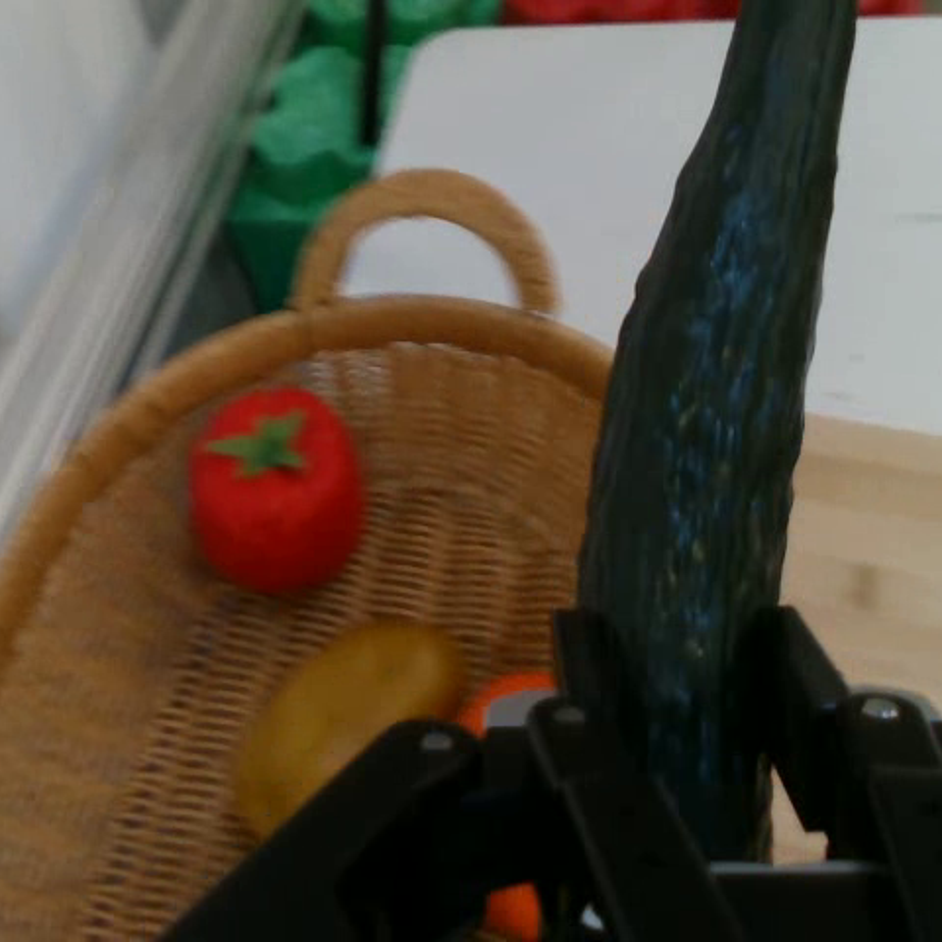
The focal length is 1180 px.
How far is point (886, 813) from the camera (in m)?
0.109
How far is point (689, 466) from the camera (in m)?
0.171
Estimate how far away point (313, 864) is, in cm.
11.0
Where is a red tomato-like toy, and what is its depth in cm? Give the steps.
Pixel: (273, 462)
Edge pixels: (277, 389), (277, 593)
Span in pixels = 593 − 389 = 204 px
Physical span ≈ 7.9 cm
Distance from the camera = focal length × physical span / span in pixels = 1180 × 7.9 / 204 = 45.7 cm
